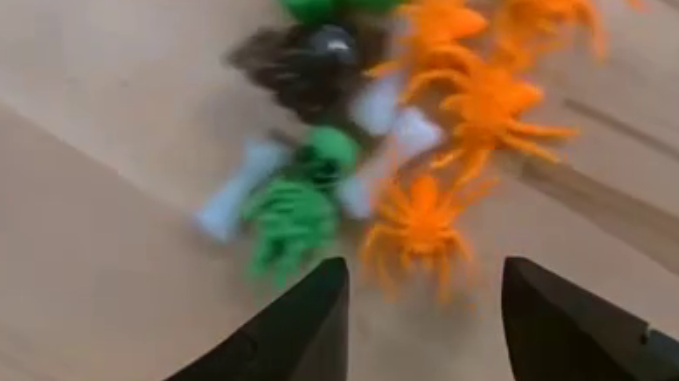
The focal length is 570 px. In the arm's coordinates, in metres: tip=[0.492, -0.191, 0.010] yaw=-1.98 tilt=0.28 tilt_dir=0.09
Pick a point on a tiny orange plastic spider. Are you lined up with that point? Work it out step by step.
Tiny orange plastic spider: pixel (416, 225)
Spot straight below the gripper: (435, 268)
Error right in the image ≈ -0.004 m
Error up in the image ≈ 0.010 m
Image right, in the arm's axes = (cos(yaw), sin(yaw)) = (cos(-1.98), sin(-1.98)) = (-0.398, -0.917)
Image up, in the arm's axes = (-sin(yaw), cos(yaw)) = (0.917, -0.398)
Move = error right · image right + error up · image up = -0.004 · (-0.398, -0.917) + 0.010 · (0.917, -0.398) = (0.011, 0.000) m
Goal = tip + move = (0.492, -0.191) + (0.011, 0.000) = (0.503, -0.191) m
Length of the move = √(0.011² + 0.000²) = 0.011 m
Lined up (within 0.02 m)? 0.011 < 0.02, so yes
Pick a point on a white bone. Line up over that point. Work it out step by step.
White bone: pixel (267, 157)
Spot straight below the gripper: (435, 268)
Error right in the image ≈ -0.034 m
Error up in the image ≈ 0.023 m
Image right, in the arm's axes = (cos(yaw), sin(yaw)) = (cos(-1.98), sin(-1.98)) = (-0.398, -0.917)
Image up, in the arm's axes = (-sin(yaw), cos(yaw)) = (0.917, -0.398)
Move = error right · image right + error up · image up = -0.034 · (-0.398, -0.917) + 0.023 · (0.917, -0.398) = (0.035, 0.022) m
Goal = tip + move = (0.492, -0.191) + (0.035, 0.022) = (0.527, -0.169) m
Length of the move = √(0.035² + 0.022²) = 0.041 m
Lined up already (within 0.02 m)? 0.041 ≥ 0.02, so no
